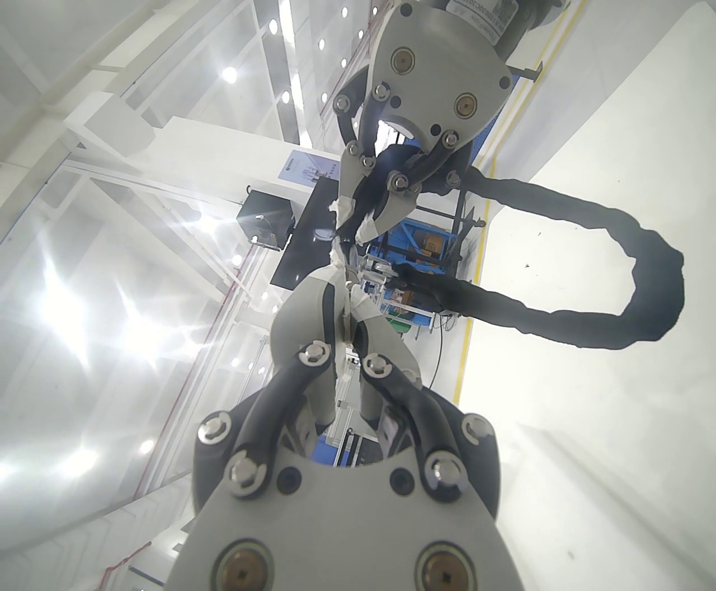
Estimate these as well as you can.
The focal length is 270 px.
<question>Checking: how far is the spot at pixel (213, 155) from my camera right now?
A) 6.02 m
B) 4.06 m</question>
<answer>B) 4.06 m</answer>
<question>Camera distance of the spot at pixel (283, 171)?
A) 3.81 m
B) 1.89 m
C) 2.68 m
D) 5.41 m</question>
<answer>A) 3.81 m</answer>
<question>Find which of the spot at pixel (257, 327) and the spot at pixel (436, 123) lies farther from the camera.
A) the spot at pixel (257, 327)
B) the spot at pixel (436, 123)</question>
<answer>A) the spot at pixel (257, 327)</answer>
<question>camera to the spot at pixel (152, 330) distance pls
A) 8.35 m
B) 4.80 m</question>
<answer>B) 4.80 m</answer>
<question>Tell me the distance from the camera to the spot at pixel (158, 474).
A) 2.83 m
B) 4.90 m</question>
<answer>B) 4.90 m</answer>
